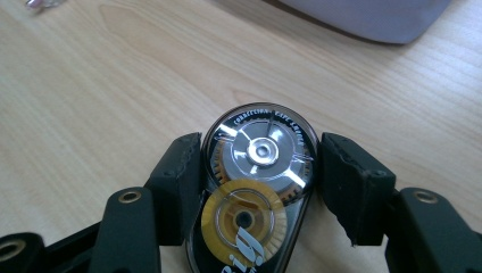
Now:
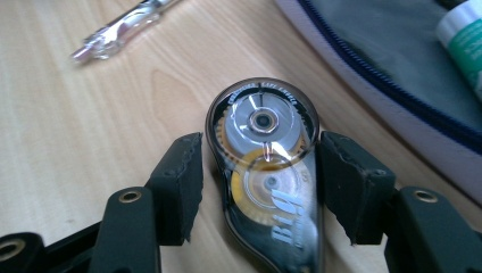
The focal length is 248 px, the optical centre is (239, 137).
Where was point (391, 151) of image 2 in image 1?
[282, 15]
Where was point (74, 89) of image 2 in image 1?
[36, 29]
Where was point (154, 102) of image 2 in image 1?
[106, 24]
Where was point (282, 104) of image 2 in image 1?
moved
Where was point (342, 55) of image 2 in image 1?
out of view
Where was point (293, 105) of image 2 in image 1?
moved
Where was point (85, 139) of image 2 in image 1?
[58, 56]
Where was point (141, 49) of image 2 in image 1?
out of view
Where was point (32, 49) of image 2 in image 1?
out of view
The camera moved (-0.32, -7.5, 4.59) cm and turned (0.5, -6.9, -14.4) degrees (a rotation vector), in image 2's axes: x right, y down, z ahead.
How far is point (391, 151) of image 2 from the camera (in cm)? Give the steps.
In image 1: (282, 15)
Lens distortion: small
Corrected for the turn = (282, 15) rotated by (-0.5, 6.9, 14.4) degrees = (343, 32)
Disparity in y = 32 - 151 = -119 px
Pixels from centre = 32 - 137 = -105 px
Depth = (focal length × move down - pixels from centre × move ahead) / disparity = (248 × (-7.5) - (-105) × 4.59) / (-119) = (-1860 - (-481.95)) / (-119) = -1378.05 / (-119) = 11.6 cm
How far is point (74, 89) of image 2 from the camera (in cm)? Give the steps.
In image 1: (36, 29)
Lens distortion: small
Corrected for the turn = (36, 29) rotated by (-0.5, 6.9, 14.4) degrees = (111, 0)
Disparity in y = 0 - 89 = -89 px
Pixels from centre = 0 - 137 = -137 px
Depth = (focal length × move down - pixels from centre × move ahead) / disparity = (248 × (-7.5) - (-137) × 4.59) / (-89) = (-1860 - (-628.83)) / (-89) = -1231.17 / (-89) = 13.8 cm
